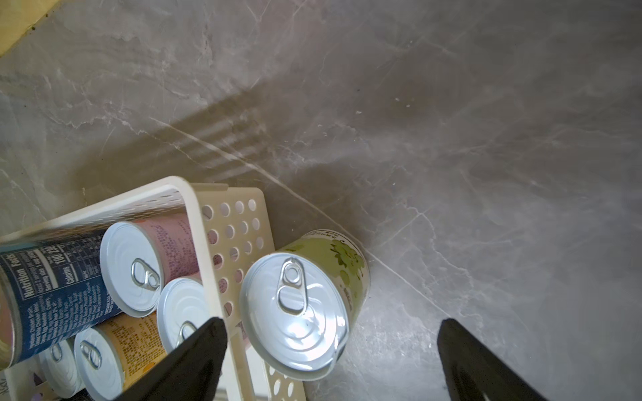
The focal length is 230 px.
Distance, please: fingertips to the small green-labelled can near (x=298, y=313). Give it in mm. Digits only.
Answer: 46
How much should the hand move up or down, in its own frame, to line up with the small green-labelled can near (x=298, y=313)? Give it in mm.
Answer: 28 down
